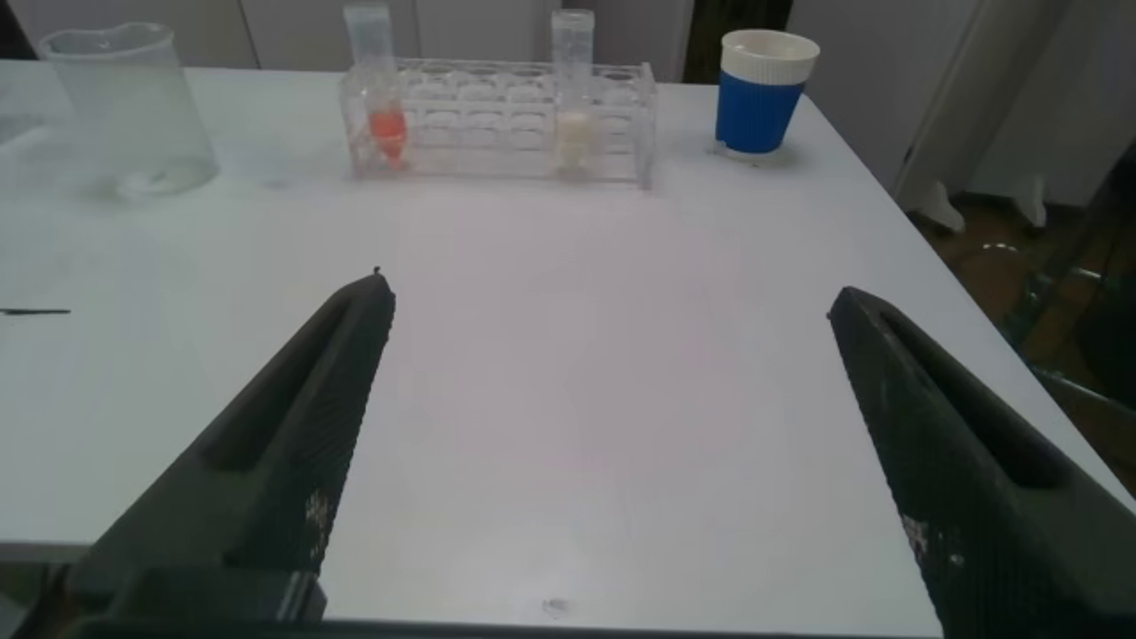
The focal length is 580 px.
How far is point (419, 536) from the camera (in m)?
0.237
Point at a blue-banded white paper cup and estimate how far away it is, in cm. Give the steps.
Pixel: (767, 55)
Edge pixels: (718, 92), (798, 98)
Apparent span = sqrt((798 - 718)^2 + (98 - 92)^2) = 80 px
Actual span ≈ 6.4 cm
Distance from the camera = focal length * actual span / apparent span = 580 * 6.4 / 80 = 46.4 cm
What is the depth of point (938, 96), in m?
1.386
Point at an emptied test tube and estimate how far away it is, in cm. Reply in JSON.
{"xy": [577, 68], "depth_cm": 42.6}
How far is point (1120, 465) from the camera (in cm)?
108.8
